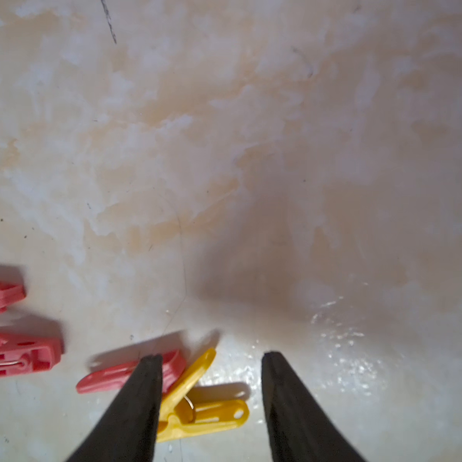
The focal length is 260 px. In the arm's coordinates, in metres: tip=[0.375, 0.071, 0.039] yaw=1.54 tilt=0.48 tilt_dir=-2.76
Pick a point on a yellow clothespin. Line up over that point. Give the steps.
Yellow clothespin: at (187, 419)
Where the gripper would land: (231, 340)
Gap right in the picture ≈ -0.019 m
Gap up in the picture ≈ -0.033 m
Picture right, in the arm's axes = (cos(yaw), sin(yaw)) = (cos(1.54), sin(1.54)) = (0.031, 1.000)
Picture up, in the arm's axes = (-sin(yaw), cos(yaw)) = (-1.000, 0.031)
Move = gap right · picture right + gap up · picture up = -0.019 · (0.031, 1.000) + (-0.033) · (-1.000, 0.031) = (0.032, -0.020) m
Target = tip + move = (0.375, 0.071) + (0.032, -0.020) = (0.407, 0.051) m
Length of the move = √(0.032² + (-0.020)²) = 0.038 m
Lined up to begin with (within 0.02 m)? 0.038 ≥ 0.02, so no
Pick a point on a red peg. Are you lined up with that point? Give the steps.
Red peg: at (107, 379)
Where the gripper would land: (231, 340)
Gap right in the picture ≈ -0.060 m
Gap up in the picture ≈ -0.020 m
Picture right, in the arm's axes = (cos(yaw), sin(yaw)) = (cos(1.54), sin(1.54)) = (0.031, 1.000)
Picture up, in the arm's axes = (-sin(yaw), cos(yaw)) = (-1.000, 0.031)
Move = gap right · picture right + gap up · picture up = -0.060 · (0.031, 1.000) + (-0.020) · (-1.000, 0.031) = (0.018, -0.061) m
Target = tip + move = (0.375, 0.071) + (0.018, -0.061) = (0.393, 0.010) m
Length of the move = √(0.018² + (-0.061)²) = 0.064 m
Lined up (within 0.02 m)? 0.064 ≥ 0.02, so no
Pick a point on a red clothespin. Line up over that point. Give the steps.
Red clothespin: at (10, 355)
Where the gripper would land: (231, 340)
Gap right in the picture ≈ -0.109 m
Gap up in the picture ≈ -0.009 m
Picture right, in the arm's axes = (cos(yaw), sin(yaw)) = (cos(1.54), sin(1.54)) = (0.031, 1.000)
Picture up, in the arm's axes = (-sin(yaw), cos(yaw)) = (-1.000, 0.031)
Move = gap right · picture right + gap up · picture up = -0.109 · (0.031, 1.000) + (-0.009) · (-1.000, 0.031) = (0.006, -0.109) m
Target = tip + move = (0.375, 0.071) + (0.006, -0.109) = (0.381, -0.038) m
Length of the move = √(0.006² + (-0.109)²) = 0.109 m
Lined up to begin with (within 0.02 m)? 0.109 ≥ 0.02, so no
